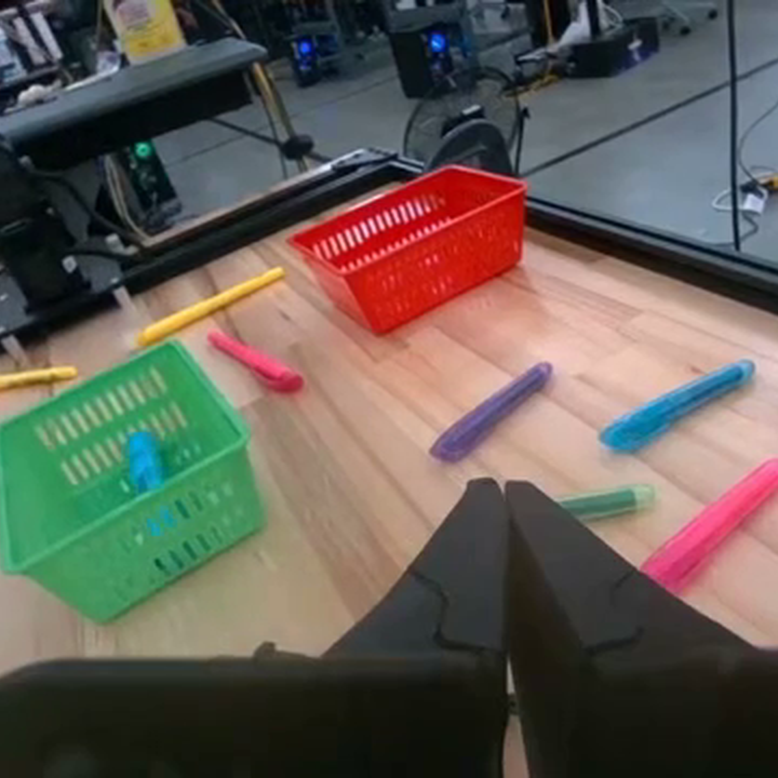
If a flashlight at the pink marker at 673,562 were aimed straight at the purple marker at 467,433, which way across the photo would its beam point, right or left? left
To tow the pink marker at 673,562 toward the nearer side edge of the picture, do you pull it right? yes
